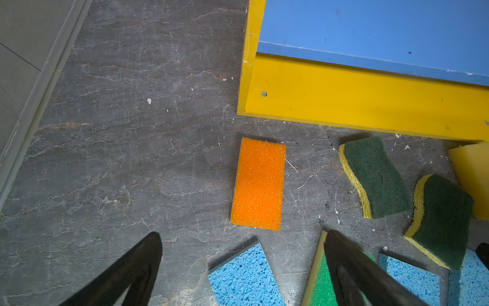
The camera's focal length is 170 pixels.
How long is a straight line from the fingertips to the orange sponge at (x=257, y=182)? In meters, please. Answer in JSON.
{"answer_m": 0.148}

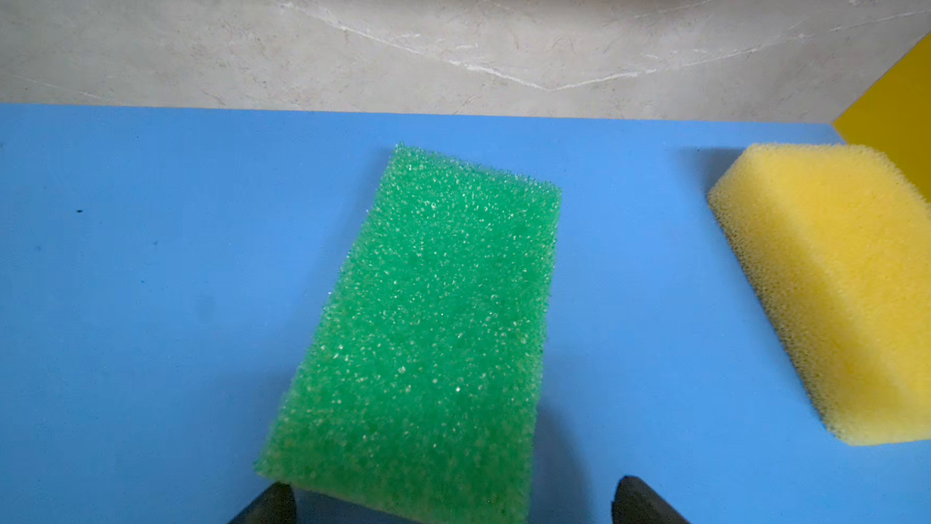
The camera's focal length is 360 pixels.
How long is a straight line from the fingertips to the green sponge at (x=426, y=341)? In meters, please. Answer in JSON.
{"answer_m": 0.043}

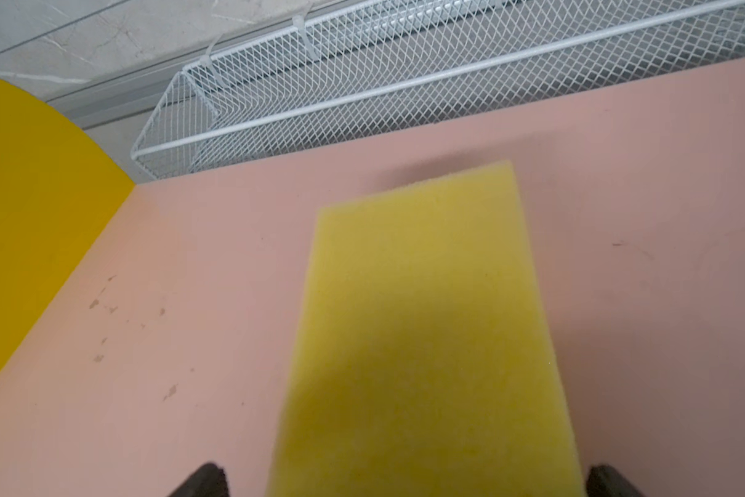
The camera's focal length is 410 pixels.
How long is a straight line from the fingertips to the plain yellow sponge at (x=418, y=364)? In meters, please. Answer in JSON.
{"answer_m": 0.025}

